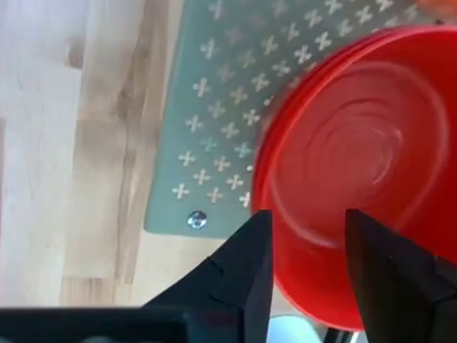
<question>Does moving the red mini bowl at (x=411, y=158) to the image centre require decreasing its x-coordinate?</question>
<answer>Yes</answer>
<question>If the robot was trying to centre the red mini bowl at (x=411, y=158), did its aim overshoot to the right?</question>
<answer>No</answer>
